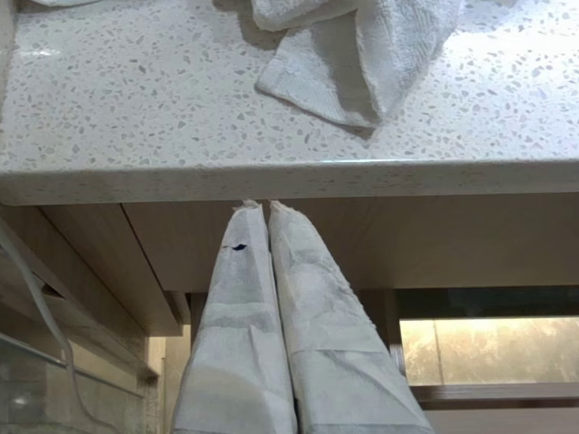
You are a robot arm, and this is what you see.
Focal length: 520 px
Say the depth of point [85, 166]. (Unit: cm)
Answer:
The depth is 23.0 centimeters.
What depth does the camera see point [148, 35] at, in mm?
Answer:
It's roughly 266 millimeters from the lens.
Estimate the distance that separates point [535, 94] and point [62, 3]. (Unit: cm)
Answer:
They're about 25.3 centimeters apart.
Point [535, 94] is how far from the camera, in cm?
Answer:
27.8 centimeters.
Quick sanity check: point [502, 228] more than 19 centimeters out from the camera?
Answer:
yes
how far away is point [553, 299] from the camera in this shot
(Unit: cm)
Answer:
85.6 centimeters or so.
